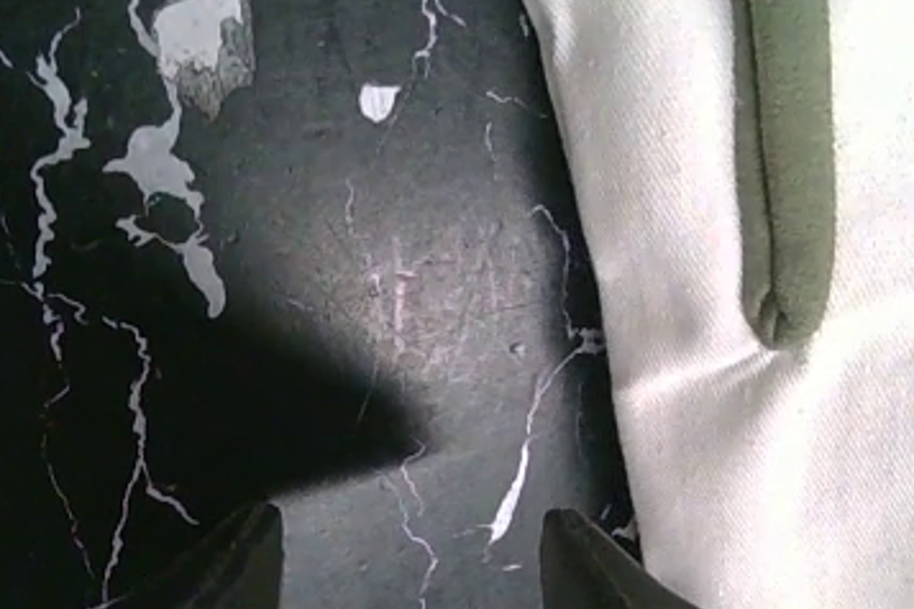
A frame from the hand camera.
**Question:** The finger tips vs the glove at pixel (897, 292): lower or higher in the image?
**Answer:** lower

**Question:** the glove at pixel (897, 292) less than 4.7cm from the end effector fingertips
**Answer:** nope

